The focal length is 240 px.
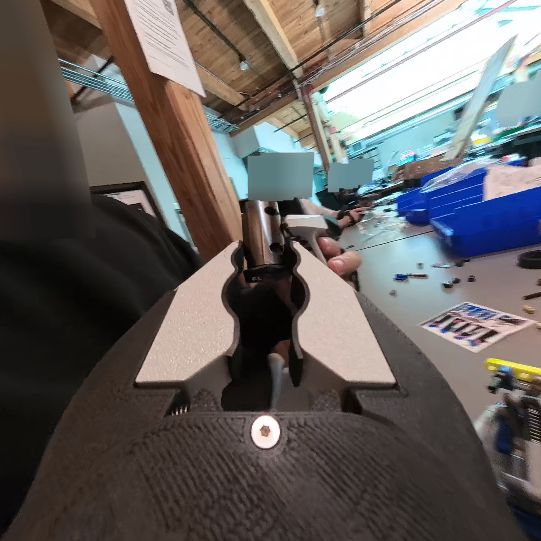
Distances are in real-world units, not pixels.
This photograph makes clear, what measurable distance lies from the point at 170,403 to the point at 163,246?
37.6 cm

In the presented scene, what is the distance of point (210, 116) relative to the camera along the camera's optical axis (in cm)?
453.1

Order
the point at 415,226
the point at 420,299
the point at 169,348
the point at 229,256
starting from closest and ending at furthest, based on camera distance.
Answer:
1. the point at 169,348
2. the point at 229,256
3. the point at 420,299
4. the point at 415,226

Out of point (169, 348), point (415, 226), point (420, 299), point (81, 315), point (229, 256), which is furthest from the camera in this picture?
point (415, 226)

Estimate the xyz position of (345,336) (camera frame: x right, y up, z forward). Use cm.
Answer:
(2.3, -2.1, 7.6)

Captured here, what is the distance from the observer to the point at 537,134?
2596mm

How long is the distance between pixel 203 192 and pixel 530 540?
927 millimetres

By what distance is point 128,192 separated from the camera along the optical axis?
2.497ft

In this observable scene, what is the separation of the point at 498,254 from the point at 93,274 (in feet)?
2.115

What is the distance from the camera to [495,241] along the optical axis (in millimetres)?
454

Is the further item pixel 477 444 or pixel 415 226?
pixel 415 226

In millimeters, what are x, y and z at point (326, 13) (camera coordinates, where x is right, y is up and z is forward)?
(843, 3860, 3528)

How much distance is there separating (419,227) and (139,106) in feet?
3.449

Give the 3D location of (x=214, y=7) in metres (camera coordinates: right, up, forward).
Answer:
(-0.679, 3.144, 2.783)

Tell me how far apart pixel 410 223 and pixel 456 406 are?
968 millimetres

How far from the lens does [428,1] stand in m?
3.681

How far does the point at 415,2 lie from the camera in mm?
3768

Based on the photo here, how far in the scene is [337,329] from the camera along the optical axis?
3.08 inches

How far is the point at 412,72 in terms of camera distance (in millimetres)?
4726

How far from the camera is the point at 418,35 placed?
426.2 cm

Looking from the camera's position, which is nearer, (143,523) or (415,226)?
(143,523)

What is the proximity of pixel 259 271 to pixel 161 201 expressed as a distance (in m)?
3.182

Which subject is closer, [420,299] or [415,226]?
[420,299]
